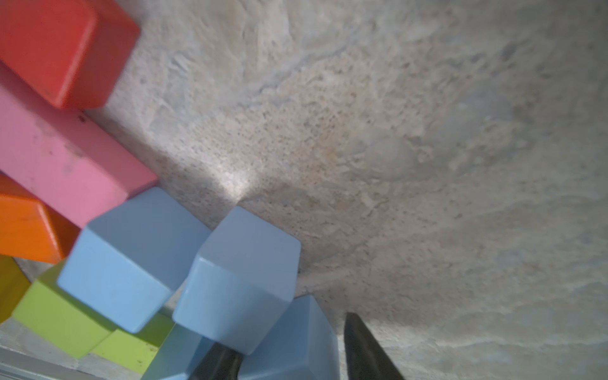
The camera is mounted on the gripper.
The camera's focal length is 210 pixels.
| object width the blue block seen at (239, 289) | 1.2 inches. |
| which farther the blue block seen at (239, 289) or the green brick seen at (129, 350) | The green brick. |
